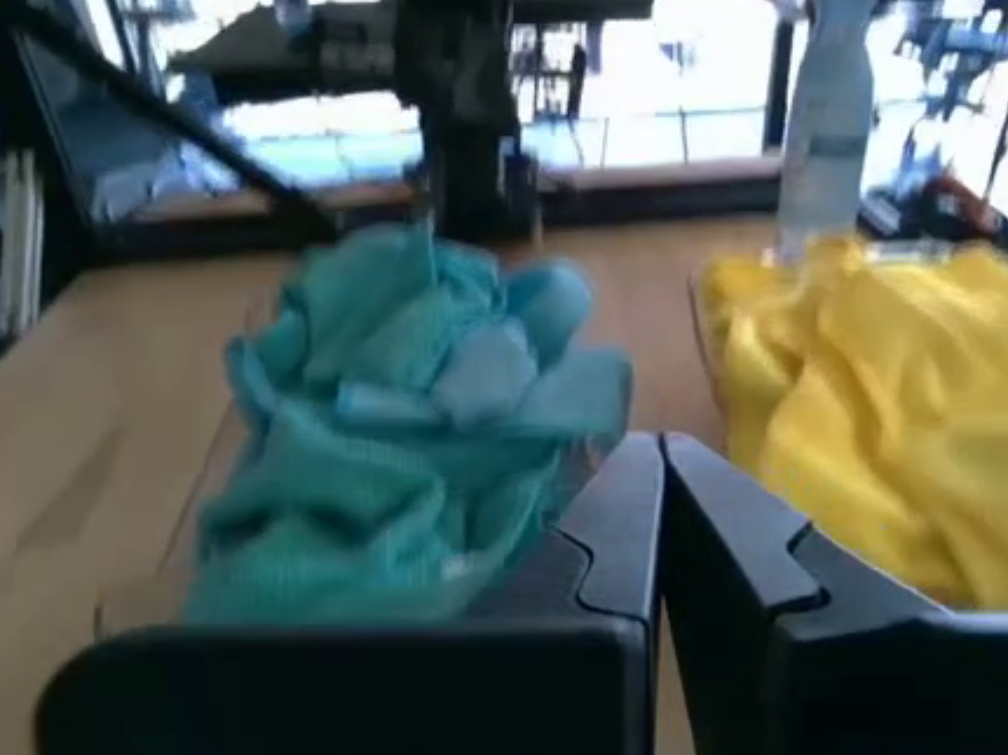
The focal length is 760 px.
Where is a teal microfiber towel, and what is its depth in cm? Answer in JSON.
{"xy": [425, 395], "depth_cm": 31.5}
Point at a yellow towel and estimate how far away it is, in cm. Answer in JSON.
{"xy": [931, 427], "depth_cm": 31.5}
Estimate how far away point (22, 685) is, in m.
0.34
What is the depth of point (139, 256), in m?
0.69
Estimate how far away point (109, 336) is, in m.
0.59
